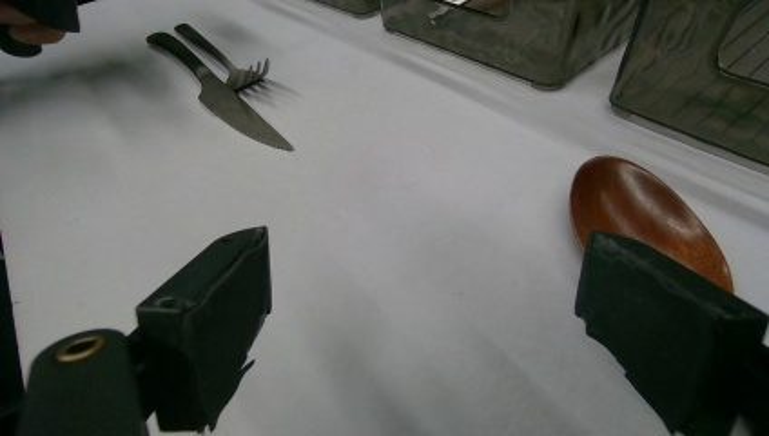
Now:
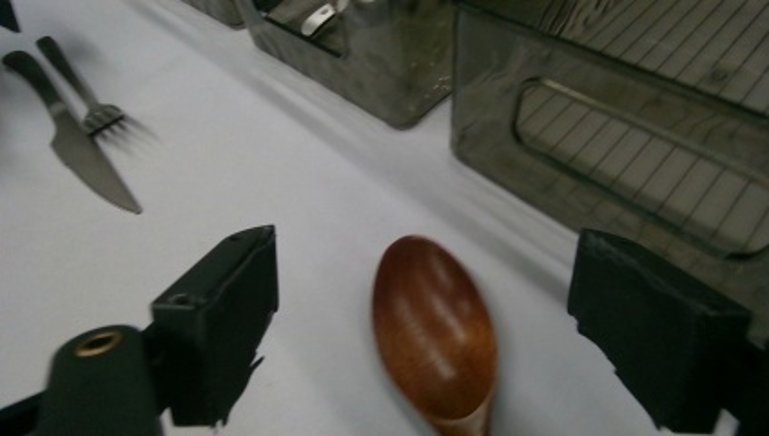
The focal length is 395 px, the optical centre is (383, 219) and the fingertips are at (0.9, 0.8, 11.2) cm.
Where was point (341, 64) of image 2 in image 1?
[496, 26]
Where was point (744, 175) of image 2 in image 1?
out of view
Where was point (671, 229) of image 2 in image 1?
out of view
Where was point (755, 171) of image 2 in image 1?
out of view
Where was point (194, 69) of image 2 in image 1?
[327, 46]
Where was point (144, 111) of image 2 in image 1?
[281, 76]
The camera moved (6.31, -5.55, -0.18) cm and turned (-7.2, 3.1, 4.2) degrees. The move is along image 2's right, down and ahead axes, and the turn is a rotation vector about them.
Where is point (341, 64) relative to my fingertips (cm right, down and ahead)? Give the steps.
Same point in image 1: (496, 26)
Lens distortion: small
Without the rotation = (496, 26) rotated by (7.2, -3.1, -4.2) degrees = (464, -44)
Disparity in x = 464 - 341 = 123 px
Pixels from centre = 464 - 383 = 81 px
Depth = (focal length * move right - pixels from centre * move ahead) / disparity = (395 * 6.31 - 81 * (-0.18)) / 123 = (2492.45 - (-14.58)) / 123 = 2507.03 / 123 = 20.4 cm
Right of the camera = (x - centre x) * depth / focal length = (341 - 383) * 20.4 / 395 = -2.2 cm
Down from the camera = (y - centre y) * depth / focal length = (64 - 219) * 20.4 / 395 = -8.0 cm
From the fingertips = (right, down, depth) - fingertips = (-2.2, -8.0, 20.4) - (0.9, 0.8, 11.2) = (-3.1, -8.8, 9.2) cm
Between the fingers? no
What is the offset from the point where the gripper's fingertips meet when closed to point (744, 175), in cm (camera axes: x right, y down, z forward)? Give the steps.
Same point in image 1: out of view, so can't triangulate
Depth by eye ≈ 10.0 cm
Right of the camera = (x - centre x) * depth / focal length = (744 - 383) * 10.0 / 395 = 9.1 cm
Down from the camera = (y - centre y) * depth / focal length = (175 - 219) * 10.0 / 395 = -1.1 cm
From the fingertips = (right, down, depth) - fingertips = (9.1, -1.1, 10.0) - (0.9, 0.8, 11.2) = (8.2, -1.9, -1.2) cm
Between the fingers? no
